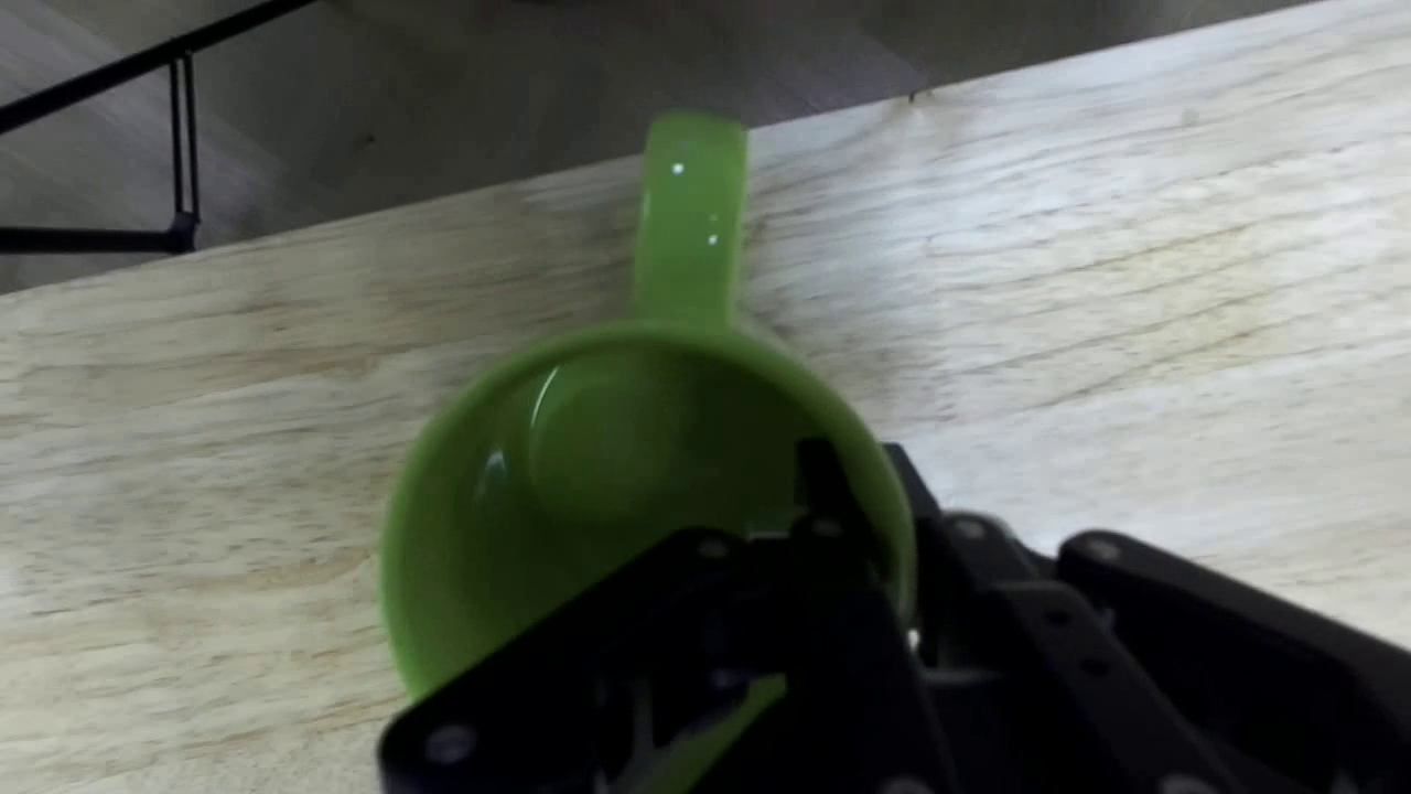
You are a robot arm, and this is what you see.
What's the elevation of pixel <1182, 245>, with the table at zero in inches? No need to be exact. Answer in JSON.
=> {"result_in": 0}
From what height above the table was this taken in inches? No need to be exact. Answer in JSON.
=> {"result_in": 9}
